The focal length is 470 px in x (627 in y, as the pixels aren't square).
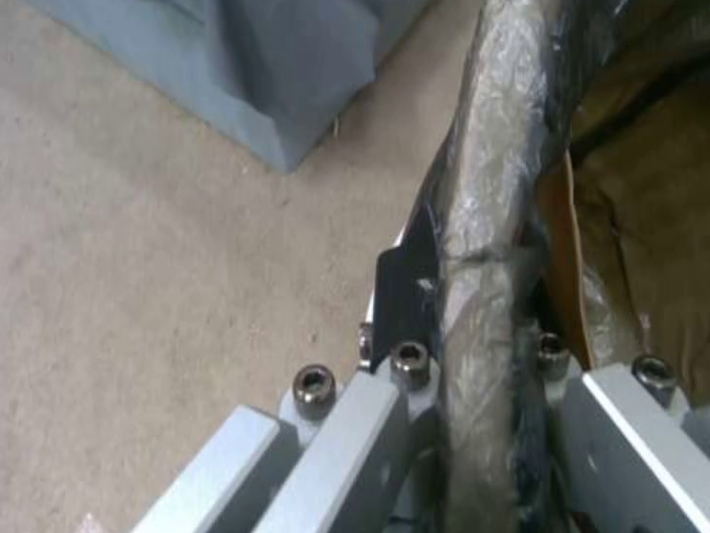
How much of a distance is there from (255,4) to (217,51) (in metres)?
0.048

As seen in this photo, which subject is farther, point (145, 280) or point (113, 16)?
point (113, 16)

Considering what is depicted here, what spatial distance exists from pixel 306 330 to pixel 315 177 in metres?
0.163

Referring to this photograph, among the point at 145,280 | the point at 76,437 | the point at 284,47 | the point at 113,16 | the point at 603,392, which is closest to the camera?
the point at 603,392

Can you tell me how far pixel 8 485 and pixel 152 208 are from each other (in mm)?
262

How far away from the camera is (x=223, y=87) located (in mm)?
434

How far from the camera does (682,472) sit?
2.69 inches

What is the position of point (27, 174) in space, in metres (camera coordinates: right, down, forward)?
(-0.448, -0.096, 0.671)

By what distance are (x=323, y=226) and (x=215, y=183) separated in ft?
0.519

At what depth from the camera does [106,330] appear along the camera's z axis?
1.770 feet

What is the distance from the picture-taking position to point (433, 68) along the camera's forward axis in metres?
0.647

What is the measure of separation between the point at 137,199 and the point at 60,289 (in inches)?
4.62

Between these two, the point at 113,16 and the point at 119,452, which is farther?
the point at 113,16

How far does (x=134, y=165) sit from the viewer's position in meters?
0.648

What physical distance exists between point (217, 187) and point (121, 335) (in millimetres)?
172

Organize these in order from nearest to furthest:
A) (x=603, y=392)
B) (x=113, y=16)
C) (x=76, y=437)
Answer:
(x=603, y=392)
(x=76, y=437)
(x=113, y=16)

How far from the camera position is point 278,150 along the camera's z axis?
57.0cm

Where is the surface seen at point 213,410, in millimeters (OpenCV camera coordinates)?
(-138, 107, 478)

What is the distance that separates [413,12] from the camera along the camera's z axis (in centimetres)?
60.2

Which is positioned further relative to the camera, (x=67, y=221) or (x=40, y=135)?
(x=40, y=135)

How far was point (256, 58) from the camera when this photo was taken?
0.436 meters

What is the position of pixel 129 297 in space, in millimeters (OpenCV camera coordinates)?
(-256, 26, 555)

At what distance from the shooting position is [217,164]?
2.054ft
